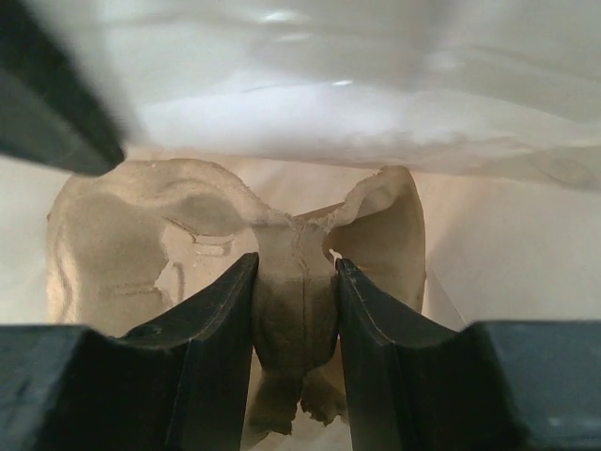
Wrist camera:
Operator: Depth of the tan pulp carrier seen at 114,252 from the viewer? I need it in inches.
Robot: ~6.1 inches
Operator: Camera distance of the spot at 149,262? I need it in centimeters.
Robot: ~16.8 centimeters
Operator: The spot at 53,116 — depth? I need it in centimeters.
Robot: ~6.3 centimeters
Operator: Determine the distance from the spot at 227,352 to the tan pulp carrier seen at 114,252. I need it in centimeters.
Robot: ~9.3 centimeters
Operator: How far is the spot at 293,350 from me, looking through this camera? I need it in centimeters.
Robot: ~11.9 centimeters
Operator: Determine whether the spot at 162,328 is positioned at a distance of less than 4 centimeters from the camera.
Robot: No
